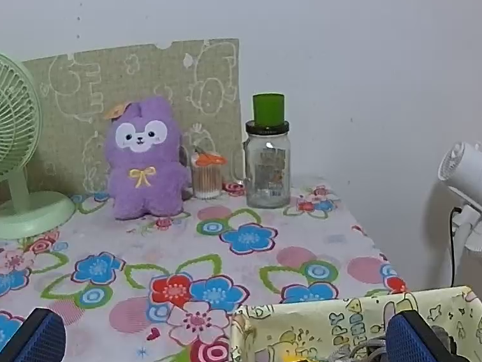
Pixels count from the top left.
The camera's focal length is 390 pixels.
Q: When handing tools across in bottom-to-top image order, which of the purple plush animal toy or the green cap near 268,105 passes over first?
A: the purple plush animal toy
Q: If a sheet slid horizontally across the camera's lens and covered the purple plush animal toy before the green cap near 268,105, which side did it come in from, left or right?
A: left
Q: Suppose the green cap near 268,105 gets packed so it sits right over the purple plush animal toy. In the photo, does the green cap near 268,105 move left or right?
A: left
